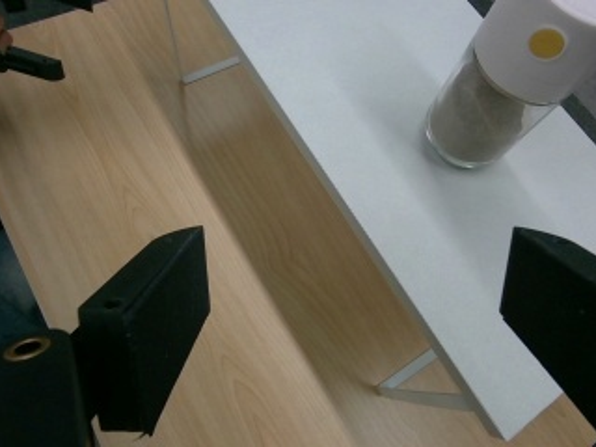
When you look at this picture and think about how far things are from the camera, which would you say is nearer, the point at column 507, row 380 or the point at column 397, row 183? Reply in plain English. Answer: The point at column 507, row 380, by the look of it.
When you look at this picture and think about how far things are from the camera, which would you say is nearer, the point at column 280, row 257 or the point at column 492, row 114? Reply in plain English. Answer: The point at column 492, row 114, by the look of it.
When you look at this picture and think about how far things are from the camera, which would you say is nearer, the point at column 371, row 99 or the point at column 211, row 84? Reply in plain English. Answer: The point at column 371, row 99, by the look of it.
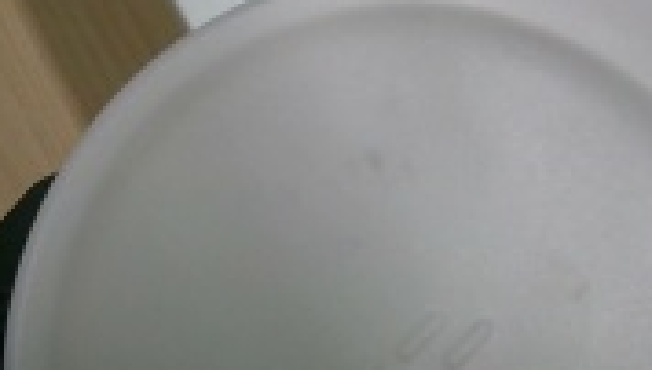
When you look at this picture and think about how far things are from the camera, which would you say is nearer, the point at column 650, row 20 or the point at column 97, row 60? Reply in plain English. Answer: The point at column 650, row 20, by the look of it.
